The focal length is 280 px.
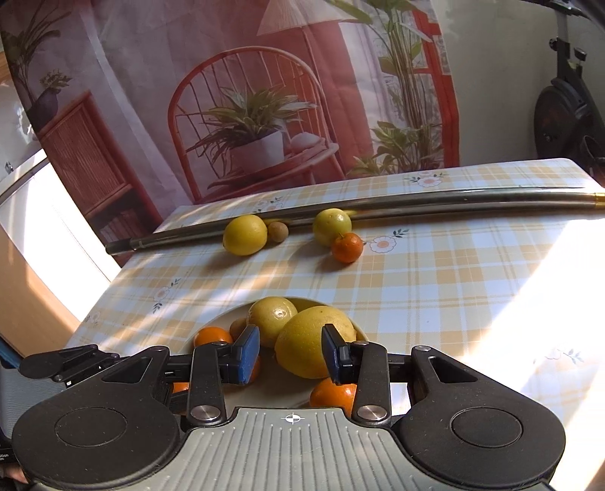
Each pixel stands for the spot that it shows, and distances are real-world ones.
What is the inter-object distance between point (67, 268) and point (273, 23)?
1.226 metres

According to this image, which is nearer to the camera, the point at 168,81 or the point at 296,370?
the point at 296,370

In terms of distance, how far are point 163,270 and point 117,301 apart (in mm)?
106

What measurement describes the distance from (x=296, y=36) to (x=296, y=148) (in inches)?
12.36

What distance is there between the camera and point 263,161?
2.318ft

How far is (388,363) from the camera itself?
8.6 centimetres

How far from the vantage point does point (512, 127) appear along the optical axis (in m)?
0.903

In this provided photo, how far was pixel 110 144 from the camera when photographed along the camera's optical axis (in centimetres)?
55.6

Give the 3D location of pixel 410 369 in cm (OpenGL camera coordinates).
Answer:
(4.0, -3.5, -8.4)

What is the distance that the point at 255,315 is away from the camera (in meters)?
0.236

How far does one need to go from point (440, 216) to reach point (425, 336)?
17.5cm

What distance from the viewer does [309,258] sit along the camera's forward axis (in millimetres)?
344

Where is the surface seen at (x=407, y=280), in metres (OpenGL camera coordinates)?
(0.117, -0.016, -0.265)

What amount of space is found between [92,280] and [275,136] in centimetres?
107.6

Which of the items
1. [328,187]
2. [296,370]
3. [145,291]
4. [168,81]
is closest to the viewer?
[296,370]

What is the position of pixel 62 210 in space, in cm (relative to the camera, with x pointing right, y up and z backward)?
(-102.4, 24.1, -94.9)

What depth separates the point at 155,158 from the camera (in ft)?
2.045

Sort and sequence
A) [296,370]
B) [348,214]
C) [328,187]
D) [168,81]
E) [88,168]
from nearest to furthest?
1. [296,370]
2. [348,214]
3. [328,187]
4. [168,81]
5. [88,168]

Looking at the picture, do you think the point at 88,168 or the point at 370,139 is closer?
the point at 88,168

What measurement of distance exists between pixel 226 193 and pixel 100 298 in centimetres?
42.6

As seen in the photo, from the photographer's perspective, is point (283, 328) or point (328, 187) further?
point (328, 187)

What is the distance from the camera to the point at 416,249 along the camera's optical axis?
0.291 metres

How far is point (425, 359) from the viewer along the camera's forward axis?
7.9cm
